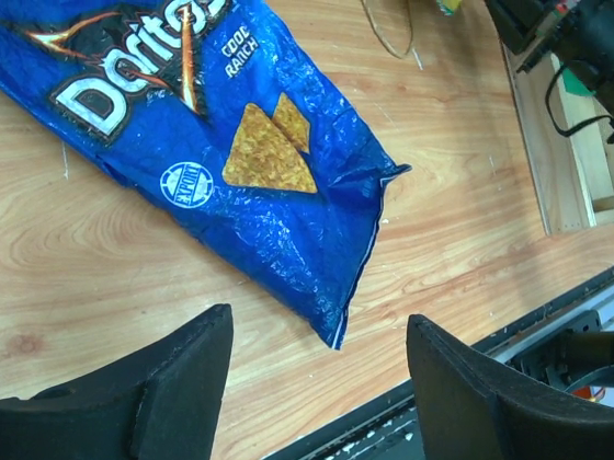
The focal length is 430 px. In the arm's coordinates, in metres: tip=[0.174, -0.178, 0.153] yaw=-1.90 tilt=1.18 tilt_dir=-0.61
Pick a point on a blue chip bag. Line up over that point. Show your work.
Blue chip bag: pixel (195, 99)
Going straight down, the gripper lands at: (189, 336)
Error right in the image ~ -0.019 m
Error up in the image ~ 0.145 m
Image right, in the arm's axes = (cos(yaw), sin(yaw)) = (cos(-1.90), sin(-1.90)) = (-0.323, -0.946)
Image up, in the arm's axes = (-sin(yaw), cos(yaw)) = (0.946, -0.323)
Move = error right * image right + error up * image up = -0.019 * (-0.323, -0.946) + 0.145 * (0.946, -0.323) = (0.143, -0.029) m
Target = tip + move = (0.174, -0.178) + (0.143, -0.029) = (0.317, -0.207) m
Length of the move = sqrt(0.143**2 + (-0.029)**2) = 0.146 m
Lined up before moving (within 0.02 m)? 0.146 >= 0.02, so no
